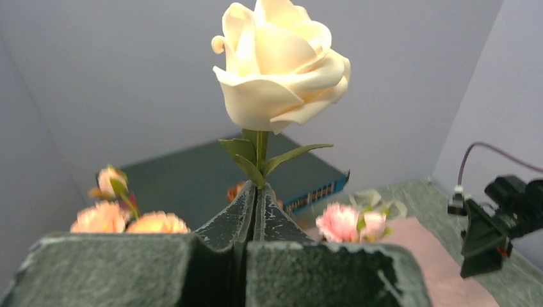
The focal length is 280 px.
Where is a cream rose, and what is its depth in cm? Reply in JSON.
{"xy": [283, 80], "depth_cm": 8.4}
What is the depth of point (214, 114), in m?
0.712
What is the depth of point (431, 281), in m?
0.717
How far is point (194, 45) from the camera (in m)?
0.611
